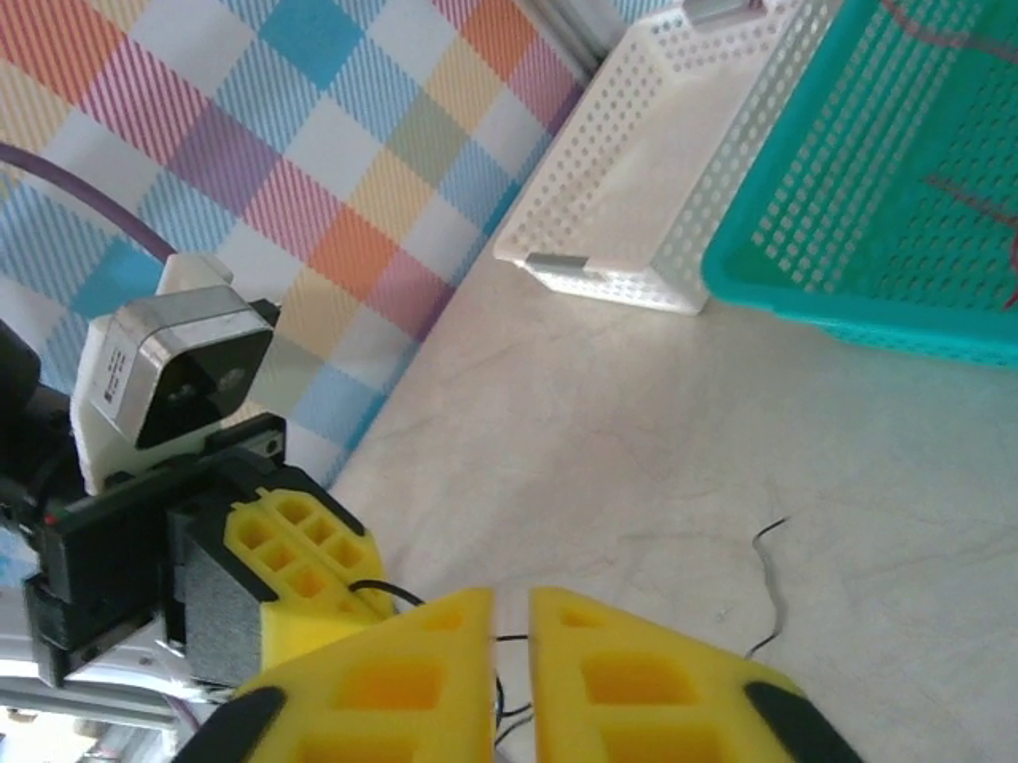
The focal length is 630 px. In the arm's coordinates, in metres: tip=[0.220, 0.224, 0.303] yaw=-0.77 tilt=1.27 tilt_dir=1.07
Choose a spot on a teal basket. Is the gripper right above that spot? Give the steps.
Teal basket: at (867, 229)
Going straight down, the gripper lands: below the image
Gap right in the image ≈ 0.085 m
Gap up in the image ≈ 0.309 m
Image right, in the arm's axes = (cos(yaw), sin(yaw)) = (cos(-0.77), sin(-0.77)) = (0.718, -0.696)
Image up, in the arm's axes = (-sin(yaw), cos(yaw)) = (0.696, 0.718)
Move = gap right * image right + gap up * image up = 0.085 * (0.718, -0.696) + 0.309 * (0.696, 0.718) = (0.276, 0.163) m
Target = tip + move = (0.220, 0.224) + (0.276, 0.163) = (0.496, 0.387) m
Length of the move = sqrt(0.276^2 + 0.163^2) = 0.321 m
Lined up (within 0.02 m)? 0.321 >= 0.02, so no
